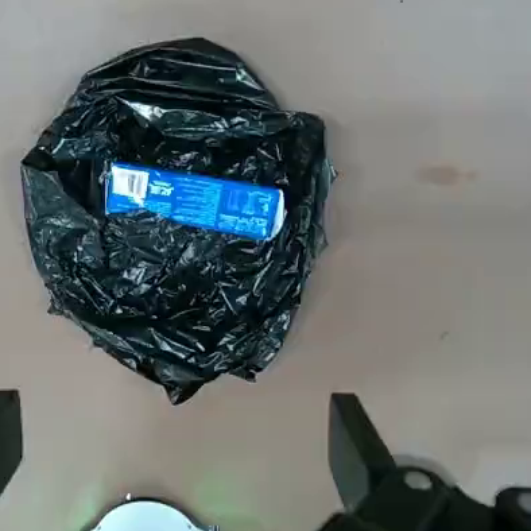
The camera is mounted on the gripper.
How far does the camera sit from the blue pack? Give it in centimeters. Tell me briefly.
It's 53.3 cm away.
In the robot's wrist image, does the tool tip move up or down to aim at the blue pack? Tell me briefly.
Up, as the camera sees it.
